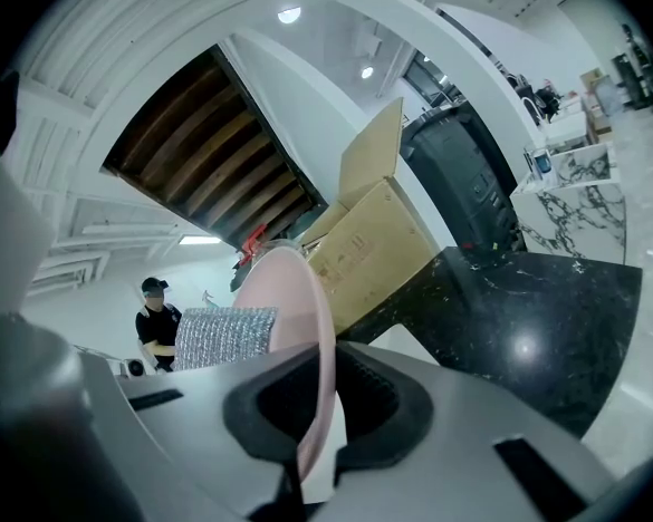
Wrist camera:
> Work out how far pixel (305, 132) is from the camera's viewpoint. Use mm. Just the number.
1115
> In terms of distance to the camera, which is greater: pixel (188, 196) or pixel (432, 129)?
pixel (188, 196)
> How much farther away does pixel (305, 151) sit than pixel (364, 332) (mm)? Just the number.
1050
> Looking at this photo, what's the depth of pixel (412, 230) (mm)? Just the number.
444
> Give me the depth of pixel (317, 379). Use mm. Just the number.
91
> distance from pixel (412, 230) to pixel (317, 379) (mm)? Just the number.
463
> How far apart are pixel (305, 151) and pixel (364, 332) in real space, point to point (mm)? Just the number.
1684
